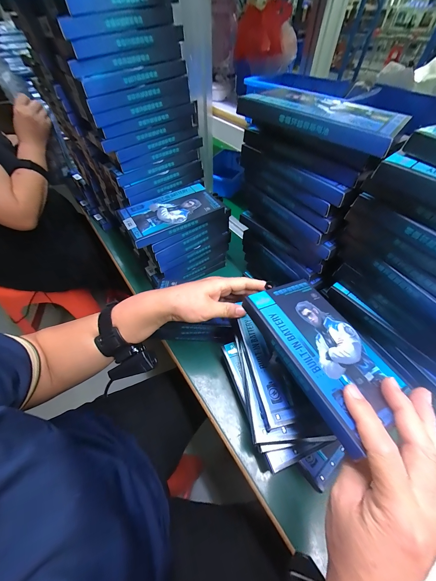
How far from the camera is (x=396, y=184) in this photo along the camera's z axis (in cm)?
20.6

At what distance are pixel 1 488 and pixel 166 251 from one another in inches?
12.67

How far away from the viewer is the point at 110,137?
34.3 centimetres

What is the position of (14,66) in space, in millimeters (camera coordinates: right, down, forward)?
(-595, -656, 664)

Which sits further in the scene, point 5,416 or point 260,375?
point 260,375

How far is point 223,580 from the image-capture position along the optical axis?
0.364 m

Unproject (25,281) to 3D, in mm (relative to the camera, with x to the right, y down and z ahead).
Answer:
(-663, -31, 783)

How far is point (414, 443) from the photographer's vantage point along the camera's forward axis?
167mm

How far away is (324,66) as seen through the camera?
0.602m

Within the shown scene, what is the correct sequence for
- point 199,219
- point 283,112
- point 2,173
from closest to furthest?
1. point 283,112
2. point 199,219
3. point 2,173

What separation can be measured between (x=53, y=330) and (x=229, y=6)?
76.8 cm

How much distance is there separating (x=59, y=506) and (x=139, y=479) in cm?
18.9

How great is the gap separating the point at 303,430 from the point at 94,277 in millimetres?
841

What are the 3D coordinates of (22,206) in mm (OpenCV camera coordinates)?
(-472, -202, 548)

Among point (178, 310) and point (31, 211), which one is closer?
point (178, 310)

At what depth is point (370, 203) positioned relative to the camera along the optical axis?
234 millimetres

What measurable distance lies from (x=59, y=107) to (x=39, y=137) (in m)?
0.290

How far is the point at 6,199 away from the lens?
1.697 ft

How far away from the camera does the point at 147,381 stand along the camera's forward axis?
0.559 m

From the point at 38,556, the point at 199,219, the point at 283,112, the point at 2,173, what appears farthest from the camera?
the point at 2,173

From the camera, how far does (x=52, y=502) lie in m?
0.182

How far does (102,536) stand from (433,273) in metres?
0.390

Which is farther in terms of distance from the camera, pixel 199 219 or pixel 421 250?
pixel 199 219
